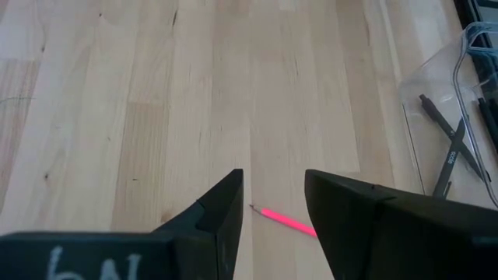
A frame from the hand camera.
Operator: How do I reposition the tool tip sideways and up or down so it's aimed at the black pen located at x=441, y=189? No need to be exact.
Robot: right 10 inches and down 5 inches
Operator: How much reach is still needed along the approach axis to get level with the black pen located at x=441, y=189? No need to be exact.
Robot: 8 inches
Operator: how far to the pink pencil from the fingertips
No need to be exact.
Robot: 7 inches
